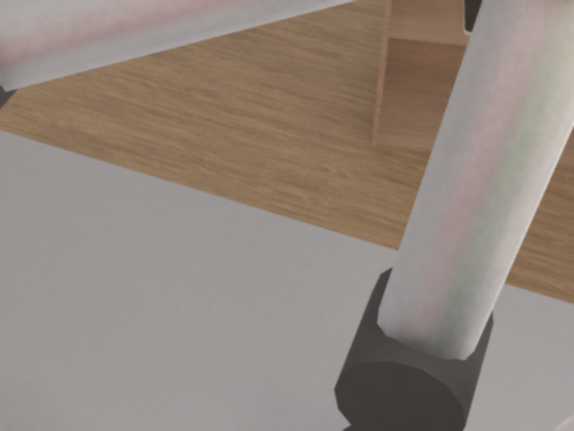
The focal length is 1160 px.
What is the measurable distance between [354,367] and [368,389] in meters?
0.019

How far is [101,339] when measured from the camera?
961 mm

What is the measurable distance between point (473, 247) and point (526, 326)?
1.252ft

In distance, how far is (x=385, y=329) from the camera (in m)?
0.708

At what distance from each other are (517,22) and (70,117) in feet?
6.249

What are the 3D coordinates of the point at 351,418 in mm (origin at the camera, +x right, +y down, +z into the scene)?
(41, 129, 735)

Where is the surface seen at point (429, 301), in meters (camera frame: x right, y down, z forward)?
(0.082, 0.049, 0.665)

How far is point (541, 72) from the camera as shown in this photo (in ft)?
1.783

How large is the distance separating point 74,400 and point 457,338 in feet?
1.184

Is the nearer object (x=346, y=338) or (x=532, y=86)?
(x=532, y=86)

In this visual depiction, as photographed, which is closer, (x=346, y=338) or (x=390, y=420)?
(x=390, y=420)

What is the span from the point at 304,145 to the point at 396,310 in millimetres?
1634

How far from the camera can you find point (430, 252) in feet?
2.117

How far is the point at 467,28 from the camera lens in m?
2.144

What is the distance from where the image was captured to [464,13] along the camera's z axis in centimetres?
218.2

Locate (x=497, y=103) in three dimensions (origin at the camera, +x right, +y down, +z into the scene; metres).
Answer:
(0.102, -0.054, 0.564)

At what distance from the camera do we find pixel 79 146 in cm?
228.7

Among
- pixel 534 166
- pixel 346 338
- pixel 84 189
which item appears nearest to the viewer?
pixel 534 166

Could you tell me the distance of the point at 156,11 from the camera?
59.0cm

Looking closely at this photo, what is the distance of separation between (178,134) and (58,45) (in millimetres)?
1705

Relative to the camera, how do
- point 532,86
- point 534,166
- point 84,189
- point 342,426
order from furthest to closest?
point 84,189 > point 342,426 > point 534,166 > point 532,86

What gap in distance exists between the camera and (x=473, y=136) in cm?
58.4

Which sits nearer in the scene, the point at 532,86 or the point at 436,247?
the point at 532,86
